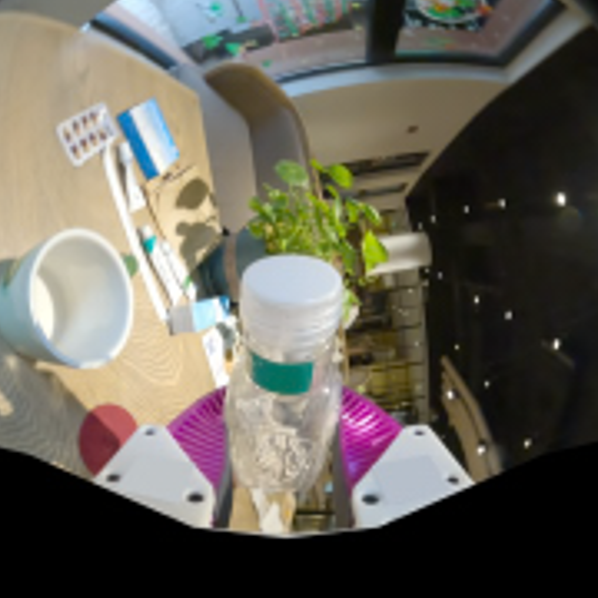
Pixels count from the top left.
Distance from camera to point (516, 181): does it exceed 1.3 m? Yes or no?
Yes.
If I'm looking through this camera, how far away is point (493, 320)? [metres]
3.38 m.
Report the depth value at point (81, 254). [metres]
0.15 m.
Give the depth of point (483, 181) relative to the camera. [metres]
2.97 m.
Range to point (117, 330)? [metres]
0.17 m.
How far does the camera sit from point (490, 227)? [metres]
3.11 m.
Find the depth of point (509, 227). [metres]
2.66 m.
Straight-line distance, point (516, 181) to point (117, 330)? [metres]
3.50 m.
